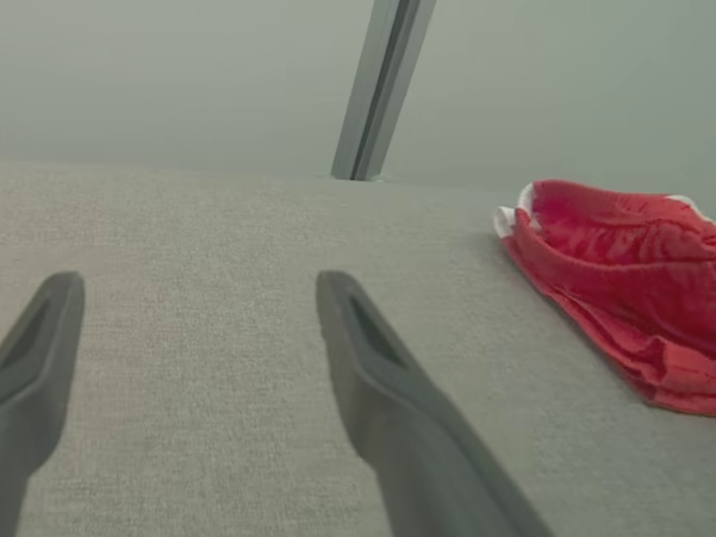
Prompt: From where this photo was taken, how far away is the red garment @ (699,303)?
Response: About 29.8cm

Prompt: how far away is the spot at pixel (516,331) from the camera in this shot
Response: About 31.4cm

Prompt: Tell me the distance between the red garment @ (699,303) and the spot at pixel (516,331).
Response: About 7.5cm

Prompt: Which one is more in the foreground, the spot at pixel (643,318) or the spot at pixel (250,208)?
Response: The spot at pixel (643,318)

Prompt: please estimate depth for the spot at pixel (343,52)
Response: About 66.2cm

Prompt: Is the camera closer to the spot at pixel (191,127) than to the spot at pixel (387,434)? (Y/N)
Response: N

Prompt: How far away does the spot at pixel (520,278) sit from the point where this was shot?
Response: About 36.2cm

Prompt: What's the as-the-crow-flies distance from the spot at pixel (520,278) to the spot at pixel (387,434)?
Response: About 29.5cm

